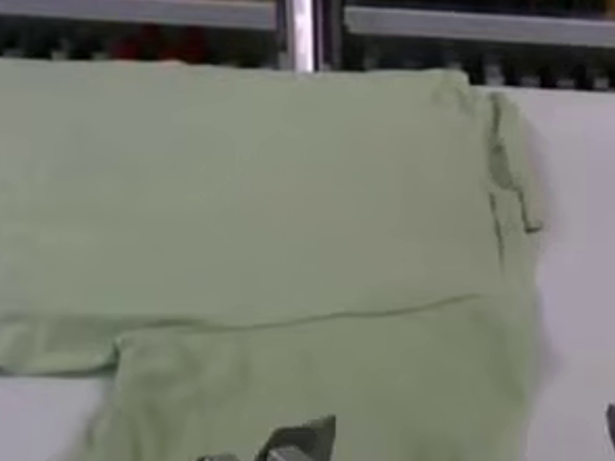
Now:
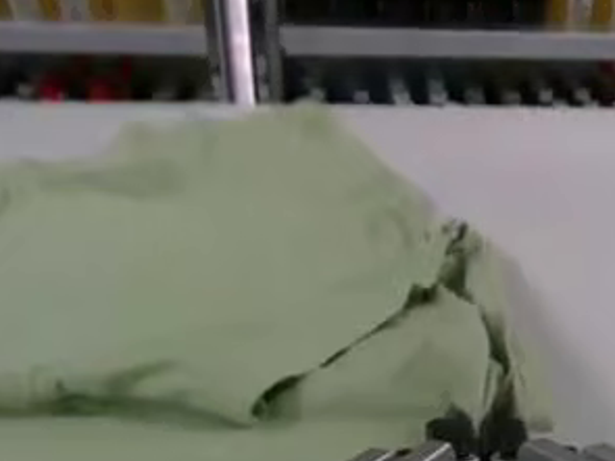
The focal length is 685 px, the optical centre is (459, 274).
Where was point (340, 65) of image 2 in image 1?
[400, 46]
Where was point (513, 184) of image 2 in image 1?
[574, 164]
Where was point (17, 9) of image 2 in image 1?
out of view
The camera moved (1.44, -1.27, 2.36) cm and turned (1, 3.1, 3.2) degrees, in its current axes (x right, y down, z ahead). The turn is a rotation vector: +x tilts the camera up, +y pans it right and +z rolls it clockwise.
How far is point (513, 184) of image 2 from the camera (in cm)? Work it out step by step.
In image 1: (574, 164)
Lens distortion: small
Corrected for the turn = (574, 164) rotated by (-1, -3.1, -3.2) degrees = (530, 172)
Parallax in x = 530 - 513 = 17 px
Pixels from centre = 530 - 459 = 71 px
Depth = (focal length × move right - pixels from centre × move ahead) / parallax = (685 × 1.44 - 71 × 2.36) / 17 = (986.4 - 167.56) / 17 = 818.84 / 17 = 48.2 cm
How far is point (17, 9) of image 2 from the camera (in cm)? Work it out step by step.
In image 1: out of view, so can't triangulate
Estimated depth ≈ 99.1 cm
